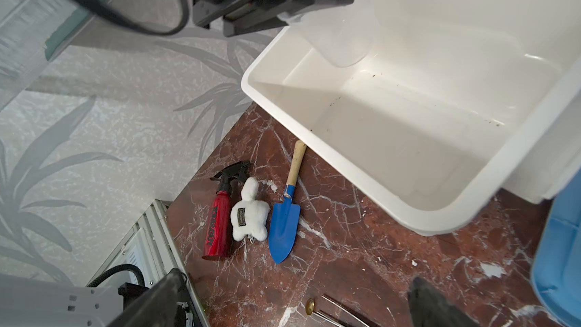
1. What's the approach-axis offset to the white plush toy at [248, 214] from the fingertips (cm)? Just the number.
25.6
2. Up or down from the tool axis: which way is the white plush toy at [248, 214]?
down
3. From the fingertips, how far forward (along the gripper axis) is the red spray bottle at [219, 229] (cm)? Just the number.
26.0
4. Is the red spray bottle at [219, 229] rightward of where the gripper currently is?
No.
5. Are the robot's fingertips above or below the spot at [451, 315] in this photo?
Above.
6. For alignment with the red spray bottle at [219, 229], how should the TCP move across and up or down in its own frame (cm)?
left 12.3 / down 21.6
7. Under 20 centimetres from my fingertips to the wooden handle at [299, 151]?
No.
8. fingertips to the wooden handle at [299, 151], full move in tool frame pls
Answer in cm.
right 2.3 / down 10.6 / forward 33.6
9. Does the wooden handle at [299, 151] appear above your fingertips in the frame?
Yes.
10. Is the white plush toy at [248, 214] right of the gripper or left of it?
left
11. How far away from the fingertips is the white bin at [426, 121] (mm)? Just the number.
364
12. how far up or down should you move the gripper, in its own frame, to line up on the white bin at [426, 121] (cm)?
down 3.3
